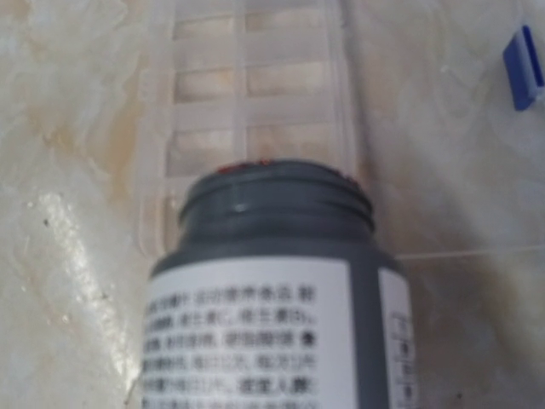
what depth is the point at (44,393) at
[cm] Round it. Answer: 14 cm, roughly.
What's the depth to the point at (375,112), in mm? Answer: Its depth is about 150 mm.
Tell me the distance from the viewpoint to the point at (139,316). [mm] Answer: I'd say 144 mm.
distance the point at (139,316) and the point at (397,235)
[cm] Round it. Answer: Estimated: 9 cm.
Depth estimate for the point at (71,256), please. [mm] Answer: Approximately 153 mm.
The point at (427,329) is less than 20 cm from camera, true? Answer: yes
